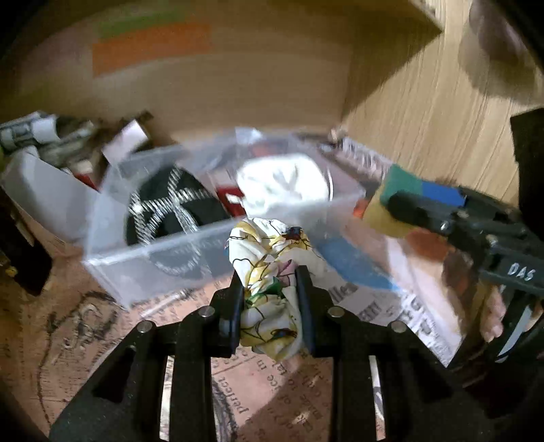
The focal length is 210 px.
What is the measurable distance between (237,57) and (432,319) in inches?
18.48

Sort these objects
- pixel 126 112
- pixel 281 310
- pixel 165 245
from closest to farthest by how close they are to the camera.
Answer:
pixel 281 310
pixel 165 245
pixel 126 112

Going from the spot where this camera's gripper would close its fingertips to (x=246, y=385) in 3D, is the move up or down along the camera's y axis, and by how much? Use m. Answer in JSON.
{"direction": "down", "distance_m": 0.089}

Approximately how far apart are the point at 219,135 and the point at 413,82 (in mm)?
388

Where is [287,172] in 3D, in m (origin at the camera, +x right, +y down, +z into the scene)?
(0.015, -0.045, 0.193)

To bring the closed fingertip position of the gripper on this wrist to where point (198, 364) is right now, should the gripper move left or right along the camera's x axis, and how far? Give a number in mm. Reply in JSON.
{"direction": "left", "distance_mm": 23}

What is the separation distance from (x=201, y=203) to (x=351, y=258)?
0.558ft

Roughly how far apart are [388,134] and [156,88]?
17.32 inches

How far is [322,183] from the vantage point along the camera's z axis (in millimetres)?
198

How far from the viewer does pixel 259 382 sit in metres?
0.123

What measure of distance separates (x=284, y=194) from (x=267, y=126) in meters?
0.284

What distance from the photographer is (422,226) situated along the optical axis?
0.339 ft

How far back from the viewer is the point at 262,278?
103 millimetres

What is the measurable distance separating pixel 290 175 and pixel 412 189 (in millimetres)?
111

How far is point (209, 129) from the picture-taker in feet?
1.169

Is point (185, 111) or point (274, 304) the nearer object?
point (274, 304)

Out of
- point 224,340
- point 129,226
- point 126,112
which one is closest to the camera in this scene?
point 224,340

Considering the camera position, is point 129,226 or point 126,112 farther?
point 126,112

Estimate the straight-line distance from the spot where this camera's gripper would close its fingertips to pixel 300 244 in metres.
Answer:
0.027

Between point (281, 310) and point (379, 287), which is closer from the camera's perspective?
point (281, 310)

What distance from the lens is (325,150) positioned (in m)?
0.462

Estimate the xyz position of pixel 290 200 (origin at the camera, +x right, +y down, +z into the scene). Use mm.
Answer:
(16, -17, 179)

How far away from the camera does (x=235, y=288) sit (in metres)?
0.096

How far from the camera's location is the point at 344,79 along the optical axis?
383 mm

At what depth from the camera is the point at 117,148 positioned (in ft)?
0.755

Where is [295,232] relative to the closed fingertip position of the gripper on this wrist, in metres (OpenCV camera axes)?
(0.016, -0.026, 0.008)

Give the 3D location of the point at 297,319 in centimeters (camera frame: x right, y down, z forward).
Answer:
(1.2, 4.8, 9.2)
